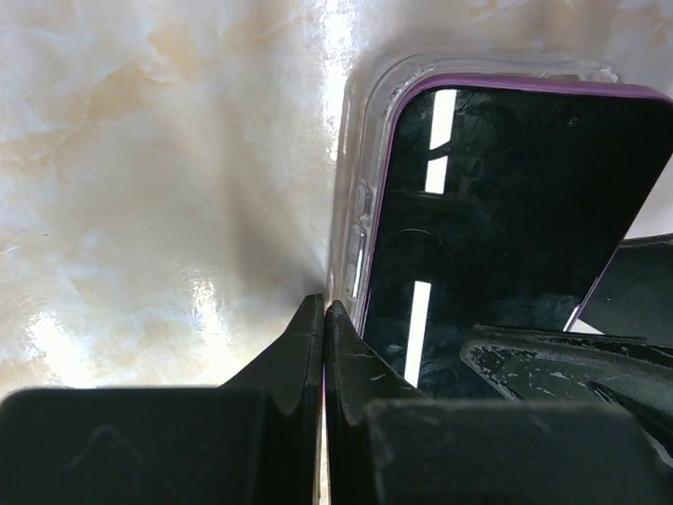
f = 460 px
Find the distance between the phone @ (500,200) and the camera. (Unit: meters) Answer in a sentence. The phone @ (500,200) appears at a camera distance of 0.122 m.
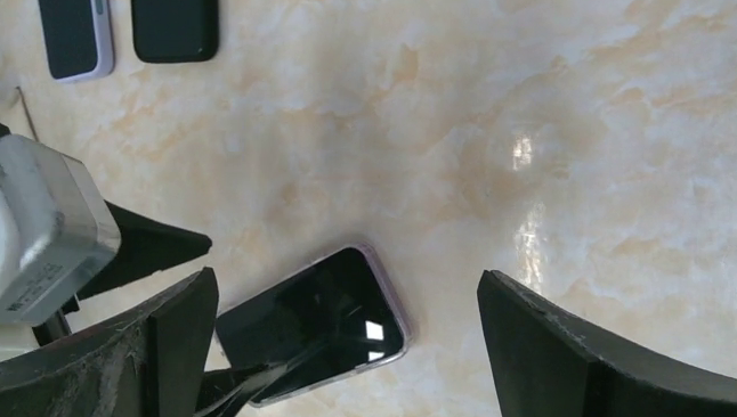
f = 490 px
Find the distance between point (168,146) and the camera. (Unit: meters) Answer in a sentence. Point (168,146) appears at a camera distance of 0.368 m.
